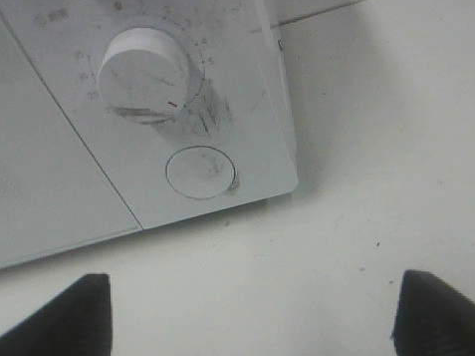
**Question:** Still short of the button after the jaws advance 35 cm straight ahead? Reply YES or NO.
**Answer:** NO.

**Question:** On which side, left or right, of the fingers is the button? Tell me briefly.
**Answer:** From the hand's current position, the button is to the left.

